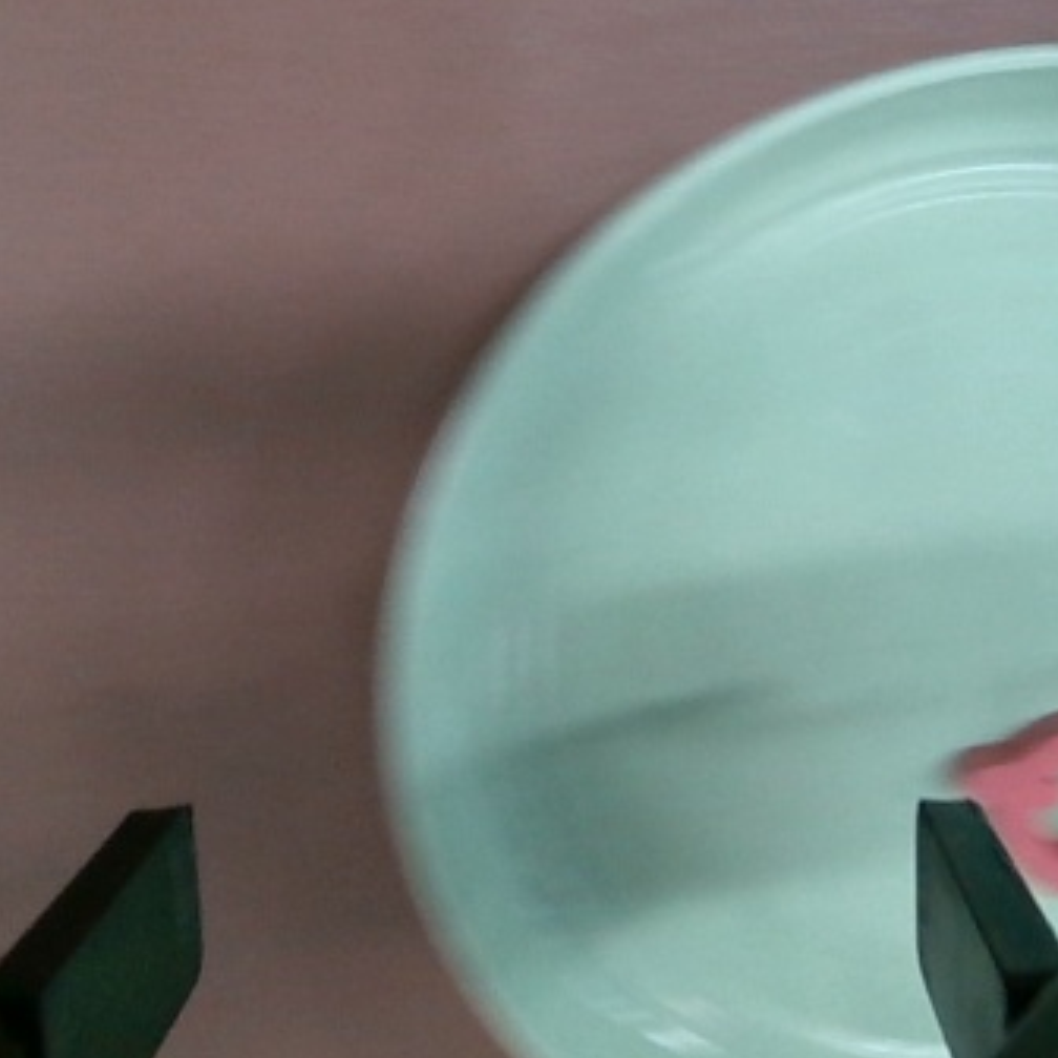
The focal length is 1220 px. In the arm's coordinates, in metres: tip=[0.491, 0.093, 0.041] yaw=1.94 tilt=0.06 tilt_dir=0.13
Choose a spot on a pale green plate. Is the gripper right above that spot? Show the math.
Pale green plate: pixel (1024, 382)
Spot straight below the gripper: (572, 697)
Error right in the picture: about 0.074 m
Error up in the picture: about 0.052 m
Picture right, in the arm's axes = (cos(yaw), sin(yaw)) = (cos(1.94), sin(1.94)) = (-0.361, 0.933)
Picture up, in the arm's axes = (-sin(yaw), cos(yaw)) = (-0.933, -0.361)
Move = error right * picture right + error up * picture up = 0.074 * (-0.361, 0.933) + 0.052 * (-0.933, -0.361) = (-0.075, 0.050) m
Target = tip + move = (0.491, 0.093) + (-0.075, 0.050) = (0.416, 0.143) m
Length of the move = sqrt((-0.075)^2 + 0.050^2) = 0.090 m
Lined up (within 0.02 m)? 0.090 >= 0.02, so no
